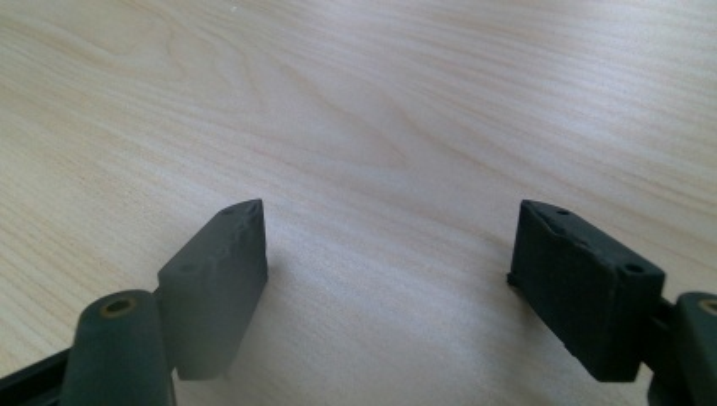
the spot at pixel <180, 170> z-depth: 12.5 cm
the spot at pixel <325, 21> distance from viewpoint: 16.4 cm
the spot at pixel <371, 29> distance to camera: 16.1 cm
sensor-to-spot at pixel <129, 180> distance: 12.4 cm
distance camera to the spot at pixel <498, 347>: 9.7 cm
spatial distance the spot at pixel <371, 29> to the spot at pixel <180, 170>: 9.9 cm
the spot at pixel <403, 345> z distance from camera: 9.8 cm
